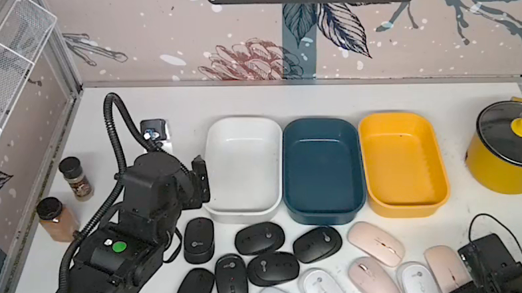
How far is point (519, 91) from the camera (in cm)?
122.1
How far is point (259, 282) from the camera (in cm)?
88.7
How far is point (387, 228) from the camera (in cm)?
96.8
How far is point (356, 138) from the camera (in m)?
1.040
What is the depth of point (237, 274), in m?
0.891
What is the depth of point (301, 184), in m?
1.017
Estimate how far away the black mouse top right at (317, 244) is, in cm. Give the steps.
Edges: (292, 253), (342, 236)
Actual size ≈ 10.1 cm
Size in the image = √((342 − 292)² + (253 − 236)²) = 53 px
Focal length ≈ 480 px
Depth = focal length × actual size ÷ size in the image = 480 × 10.1 ÷ 53 = 91.5 cm
